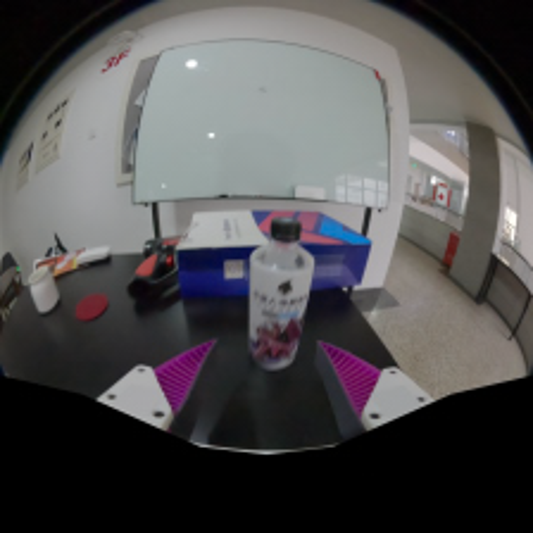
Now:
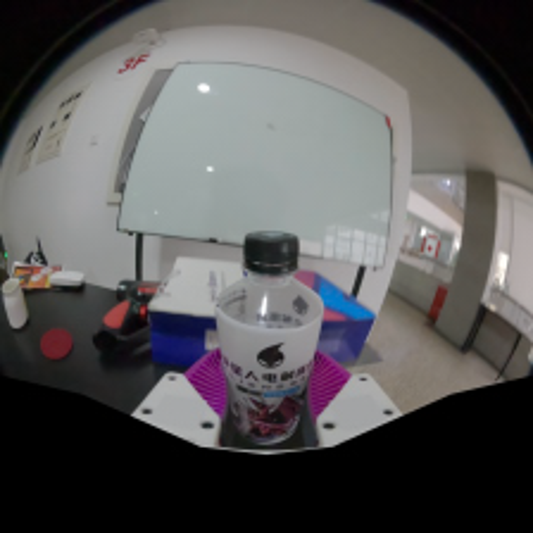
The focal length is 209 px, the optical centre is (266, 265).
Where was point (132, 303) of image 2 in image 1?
[158, 255]
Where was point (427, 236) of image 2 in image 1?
[437, 185]
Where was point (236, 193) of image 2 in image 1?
[239, 152]
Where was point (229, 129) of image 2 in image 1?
[224, 97]
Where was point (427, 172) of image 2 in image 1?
[428, 122]
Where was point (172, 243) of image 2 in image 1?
[186, 205]
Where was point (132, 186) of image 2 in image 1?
[140, 164]
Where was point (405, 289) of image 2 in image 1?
[418, 235]
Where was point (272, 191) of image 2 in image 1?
[272, 146]
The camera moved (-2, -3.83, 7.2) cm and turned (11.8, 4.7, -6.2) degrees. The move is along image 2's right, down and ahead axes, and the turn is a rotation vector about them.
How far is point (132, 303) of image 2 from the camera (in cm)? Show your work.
Same point in image 1: (158, 255)
Lens distortion: too large to triangulate
Depth by eye ≈ 34.1 cm
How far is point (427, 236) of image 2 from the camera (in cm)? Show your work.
Same point in image 1: (437, 185)
Lens distortion: too large to triangulate
Depth by eye ≈ 392.2 cm
